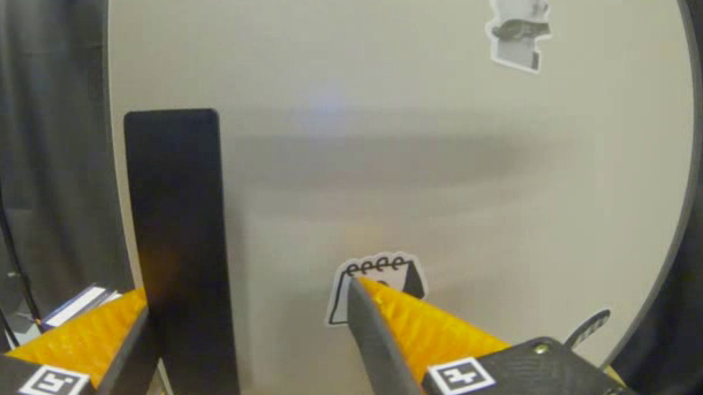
Input: Depth of the surface at (47, 138) from the viewer, in inches? No need to be exact.
Output: 21 in
Input: Give me the depth of the surface at (15, 303). [inches] No need to be exact.
Output: 24 in
Input: What distance is the surface at (35, 289) from the camera at, in inches? No need to be exact.
Output: 24 in
Input: How far are the surface at (408, 320) and the surface at (106, 260) from each other, in inches? No need to be exact.
Output: 28 in
Input: For this image, determine the depth of the surface at (1, 162). [inches] No need to be exact.
Output: 21 in
Input: which is nearer, the surface at (408, 320) or the surface at (106, 260)
Output: The surface at (408, 320)
Input: The surface at (459, 369) is how far from the camera, in inches? No need to be exact.
Output: 3 in
